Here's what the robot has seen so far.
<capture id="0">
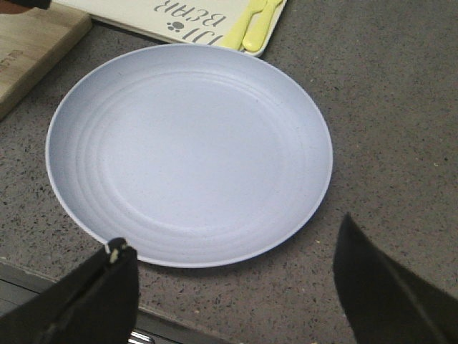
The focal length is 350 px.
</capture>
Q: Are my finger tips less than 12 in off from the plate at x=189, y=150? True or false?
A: true
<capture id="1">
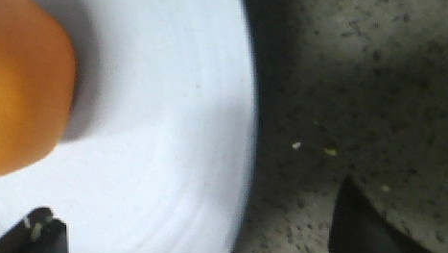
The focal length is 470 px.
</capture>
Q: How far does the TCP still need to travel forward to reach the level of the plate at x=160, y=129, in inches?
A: 2.7
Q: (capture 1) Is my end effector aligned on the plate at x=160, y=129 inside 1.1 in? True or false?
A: true
